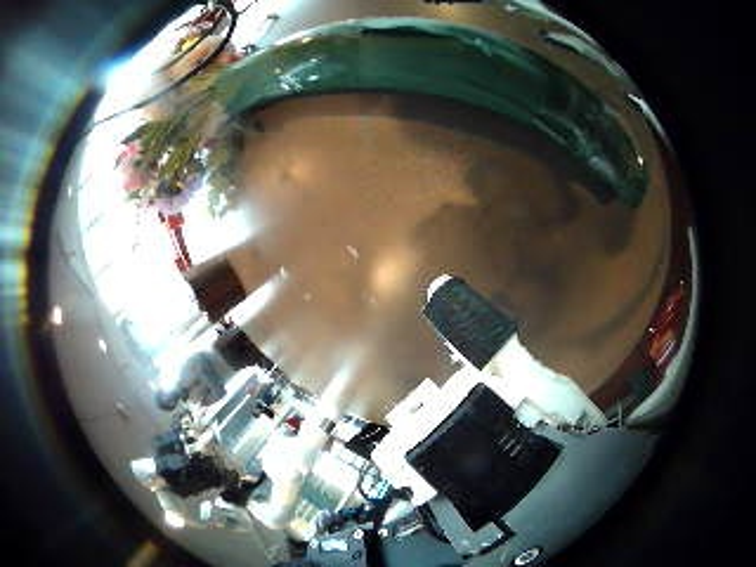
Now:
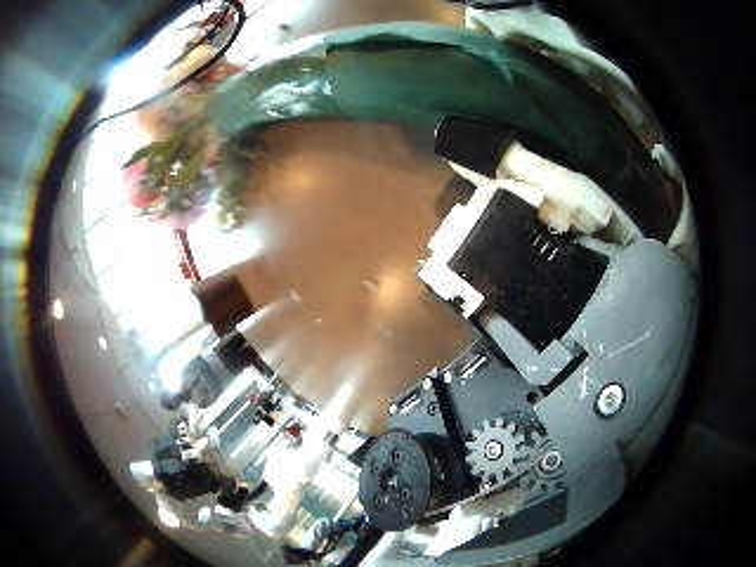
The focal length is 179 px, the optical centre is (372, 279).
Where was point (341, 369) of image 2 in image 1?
[338, 356]
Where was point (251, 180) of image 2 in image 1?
[243, 161]
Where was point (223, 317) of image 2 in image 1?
[217, 302]
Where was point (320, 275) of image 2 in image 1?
[314, 256]
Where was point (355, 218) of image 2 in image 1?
[349, 194]
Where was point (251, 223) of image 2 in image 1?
[244, 203]
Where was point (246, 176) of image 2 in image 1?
[239, 156]
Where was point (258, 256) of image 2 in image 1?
[252, 239]
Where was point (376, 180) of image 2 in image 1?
[370, 154]
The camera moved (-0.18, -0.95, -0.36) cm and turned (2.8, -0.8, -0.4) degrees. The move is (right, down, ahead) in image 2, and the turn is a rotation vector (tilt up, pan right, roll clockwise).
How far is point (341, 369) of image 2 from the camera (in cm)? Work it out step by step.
Match in image 1: (338, 356)
Lens distortion: small
Corrected for the turn = (338, 356) rotated by (-2.8, 0.8, 0.4) degrees = (339, 366)
Parallax in y = 366 - 369 = -3 px, too small to triangulate
Depth by eye ≈ 24.1 cm
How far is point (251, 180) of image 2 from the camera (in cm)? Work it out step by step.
Match in image 1: (243, 161)
Lens distortion: too large to triangulate
Depth by eye ≈ 14.9 cm
